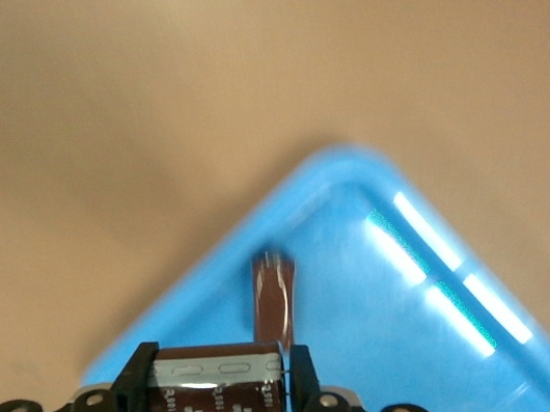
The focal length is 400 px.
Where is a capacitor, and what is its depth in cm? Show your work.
Location: (211, 388)
Edge pixels: (147, 392), (283, 385)
Apparent span = √((283 - 147)² + (392 - 385)²) = 136 px
Actual span ≈ 4.7 cm
Distance = focal length · actual span / apparent span = 400 · 4.7 / 136 = 13.8 cm
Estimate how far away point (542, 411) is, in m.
0.277
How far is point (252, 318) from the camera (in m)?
0.277
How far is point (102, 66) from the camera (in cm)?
25.8
